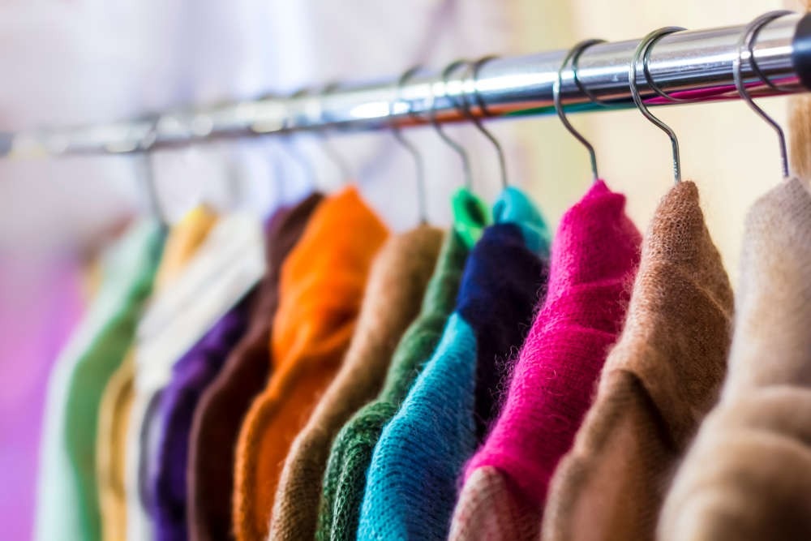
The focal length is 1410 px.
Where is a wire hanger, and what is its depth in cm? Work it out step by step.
Position in the image: (742, 86)
Endpoints: (750, 23), (783, 177)
Apparent size = √((783 - 750)² + (177 - 23)²) = 157 px
Actual size ≈ 9.0 cm
Depth = focal length × actual size / apparent size = 1410 × 9.0 / 157 = 80.8 cm
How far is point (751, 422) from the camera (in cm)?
65.6
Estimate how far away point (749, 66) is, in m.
0.80
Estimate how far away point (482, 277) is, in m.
0.94
